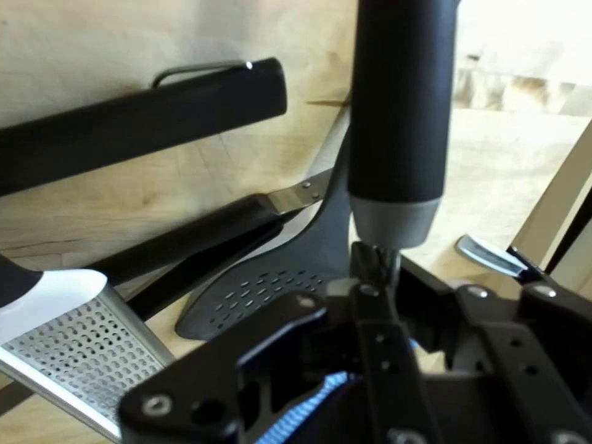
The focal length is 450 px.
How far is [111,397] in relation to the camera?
0.929 feet

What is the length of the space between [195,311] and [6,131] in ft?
0.497

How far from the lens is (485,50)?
270 mm

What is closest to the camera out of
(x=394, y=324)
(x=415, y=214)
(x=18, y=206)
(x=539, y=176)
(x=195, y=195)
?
(x=394, y=324)

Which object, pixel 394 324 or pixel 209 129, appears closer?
pixel 394 324

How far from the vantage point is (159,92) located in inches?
7.29

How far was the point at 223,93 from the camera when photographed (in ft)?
0.628

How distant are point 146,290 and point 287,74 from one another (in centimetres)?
14.1

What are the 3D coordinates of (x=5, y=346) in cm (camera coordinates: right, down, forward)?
(-13.7, 5.9, 21.3)

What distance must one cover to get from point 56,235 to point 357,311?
0.579 feet

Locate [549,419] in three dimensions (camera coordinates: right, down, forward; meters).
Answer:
(0.041, 0.032, 0.073)

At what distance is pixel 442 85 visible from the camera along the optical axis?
0.126 meters

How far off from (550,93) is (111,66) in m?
0.289

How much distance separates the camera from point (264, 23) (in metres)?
0.203

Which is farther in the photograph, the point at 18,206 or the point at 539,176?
the point at 539,176

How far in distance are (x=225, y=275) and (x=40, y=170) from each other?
0.378ft

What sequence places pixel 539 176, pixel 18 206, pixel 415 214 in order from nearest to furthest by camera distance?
pixel 415 214 < pixel 18 206 < pixel 539 176

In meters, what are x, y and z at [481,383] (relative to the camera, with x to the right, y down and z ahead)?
(0.036, 0.032, 0.089)

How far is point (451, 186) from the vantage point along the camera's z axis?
34.2 centimetres

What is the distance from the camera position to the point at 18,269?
0.194 metres

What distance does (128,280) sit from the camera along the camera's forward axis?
0.797ft

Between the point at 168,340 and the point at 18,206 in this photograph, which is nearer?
the point at 18,206

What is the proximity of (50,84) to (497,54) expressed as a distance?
245mm
